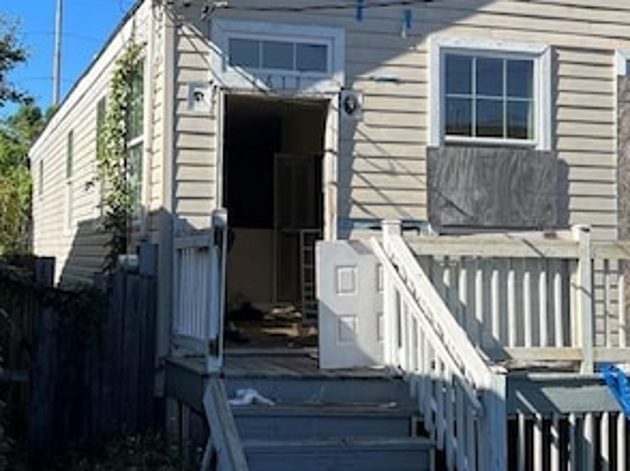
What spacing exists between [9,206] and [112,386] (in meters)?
12.4

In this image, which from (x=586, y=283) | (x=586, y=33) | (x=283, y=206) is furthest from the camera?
(x=283, y=206)

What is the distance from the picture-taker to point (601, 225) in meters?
9.64

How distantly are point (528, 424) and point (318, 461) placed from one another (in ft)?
6.49

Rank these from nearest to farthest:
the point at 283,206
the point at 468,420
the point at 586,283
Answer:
the point at 468,420 → the point at 586,283 → the point at 283,206

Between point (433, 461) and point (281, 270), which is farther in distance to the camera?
point (281, 270)

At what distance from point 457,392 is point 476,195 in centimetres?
304

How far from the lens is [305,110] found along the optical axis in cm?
1099

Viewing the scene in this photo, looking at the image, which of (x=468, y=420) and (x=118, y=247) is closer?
(x=468, y=420)

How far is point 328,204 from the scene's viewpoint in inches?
349

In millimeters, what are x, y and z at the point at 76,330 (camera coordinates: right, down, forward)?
(-1859, 741, 8263)

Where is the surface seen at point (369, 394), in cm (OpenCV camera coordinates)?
(35, 105, 723)

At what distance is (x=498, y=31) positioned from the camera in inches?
368

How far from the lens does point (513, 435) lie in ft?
26.1

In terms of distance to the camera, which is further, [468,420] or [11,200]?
[11,200]

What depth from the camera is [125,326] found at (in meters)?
8.33

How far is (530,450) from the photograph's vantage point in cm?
808

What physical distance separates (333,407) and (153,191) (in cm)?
267

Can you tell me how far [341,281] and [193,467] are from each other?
1636mm

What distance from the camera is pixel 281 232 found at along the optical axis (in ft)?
38.9

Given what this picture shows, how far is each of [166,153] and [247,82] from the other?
891 mm

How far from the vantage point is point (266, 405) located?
683cm

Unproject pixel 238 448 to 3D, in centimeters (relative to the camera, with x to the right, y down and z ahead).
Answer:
(-44, 120, 612)
